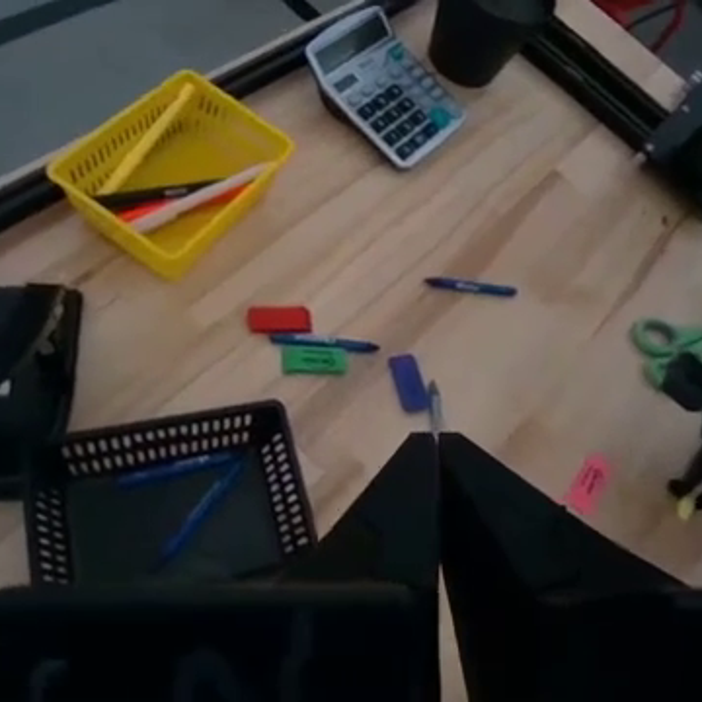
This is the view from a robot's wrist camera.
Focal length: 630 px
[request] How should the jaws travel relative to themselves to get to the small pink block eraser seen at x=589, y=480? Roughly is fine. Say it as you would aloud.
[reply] sixteen centimetres to the right / twenty-two centimetres down / thirty-six centimetres forward
